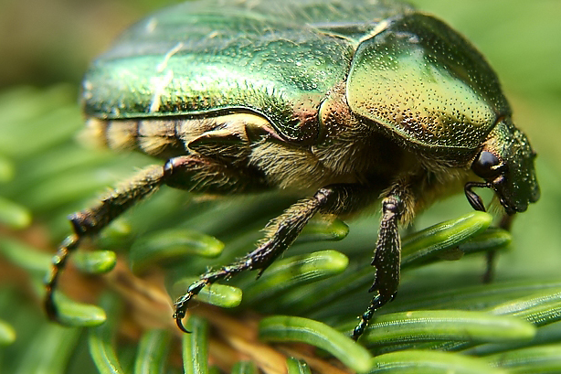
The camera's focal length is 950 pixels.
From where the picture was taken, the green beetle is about 3 cm away.
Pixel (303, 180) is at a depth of 3 cm.
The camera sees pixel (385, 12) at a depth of 3 cm.
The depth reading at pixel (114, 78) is 3 cm.
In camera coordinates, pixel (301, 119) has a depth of 3 cm.
